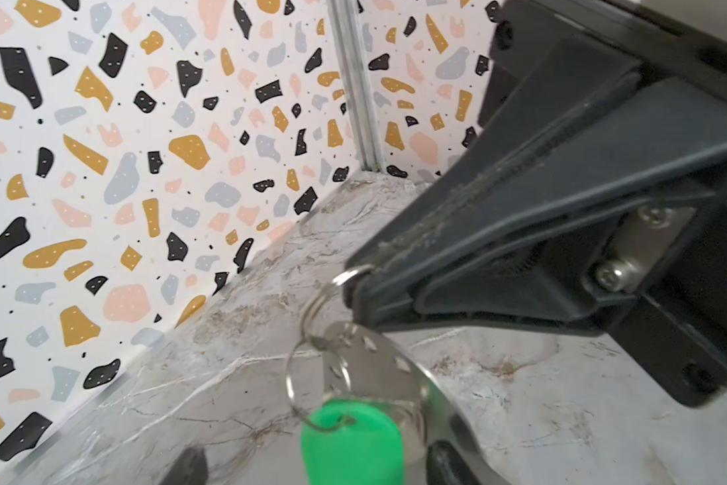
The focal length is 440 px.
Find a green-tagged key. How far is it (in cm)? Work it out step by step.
Position in the image: (352, 478)
Edge pixels: (307, 475), (403, 470)
Size in the image = sqrt((403 - 307)^2 + (475 - 470)^2) = 96 px
Real size: about 2.1 cm
Distance from the camera = focal length * real size / size in the image = 440 * 2.1 / 96 = 9.6 cm
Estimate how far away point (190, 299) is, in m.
0.658
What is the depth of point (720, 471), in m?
0.328
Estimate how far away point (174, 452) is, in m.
0.460
